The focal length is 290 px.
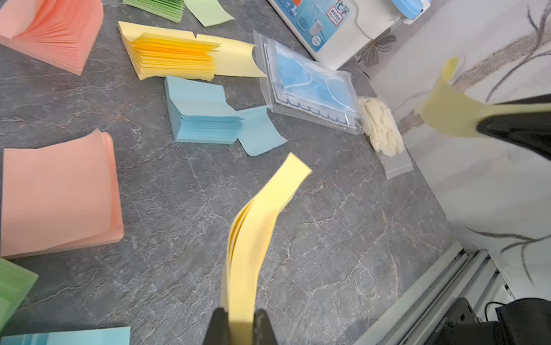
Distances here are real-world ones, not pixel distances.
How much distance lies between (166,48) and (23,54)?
0.432 feet

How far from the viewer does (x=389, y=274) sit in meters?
0.44

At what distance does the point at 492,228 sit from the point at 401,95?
1.104 feet

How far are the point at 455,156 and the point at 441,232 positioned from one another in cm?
19.6

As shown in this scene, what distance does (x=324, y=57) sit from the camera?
0.57 meters

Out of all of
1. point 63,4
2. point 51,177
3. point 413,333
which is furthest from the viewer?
point 413,333

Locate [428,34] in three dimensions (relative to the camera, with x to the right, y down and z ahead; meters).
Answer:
(0.349, -0.301, 0.709)

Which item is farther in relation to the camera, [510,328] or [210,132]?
[510,328]

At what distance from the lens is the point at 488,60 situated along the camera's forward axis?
646 mm

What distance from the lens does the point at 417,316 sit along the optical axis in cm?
43.8

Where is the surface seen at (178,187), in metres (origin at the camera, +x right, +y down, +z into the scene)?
(-0.098, 0.014, 0.277)

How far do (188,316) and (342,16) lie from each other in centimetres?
50.6

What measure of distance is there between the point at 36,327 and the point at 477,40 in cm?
82.9

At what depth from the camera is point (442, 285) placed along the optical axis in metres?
0.52

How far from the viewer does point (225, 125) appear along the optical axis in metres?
0.31

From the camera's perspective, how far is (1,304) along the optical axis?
0.13m

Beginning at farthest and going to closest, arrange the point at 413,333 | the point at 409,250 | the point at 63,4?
the point at 409,250
the point at 413,333
the point at 63,4

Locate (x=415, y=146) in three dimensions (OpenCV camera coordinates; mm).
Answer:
(336, -62, 756)

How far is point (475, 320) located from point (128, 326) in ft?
1.73

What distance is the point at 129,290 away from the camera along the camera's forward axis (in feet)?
0.70

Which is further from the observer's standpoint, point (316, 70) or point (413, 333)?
point (316, 70)

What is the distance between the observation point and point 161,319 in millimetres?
222

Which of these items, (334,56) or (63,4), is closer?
(63,4)
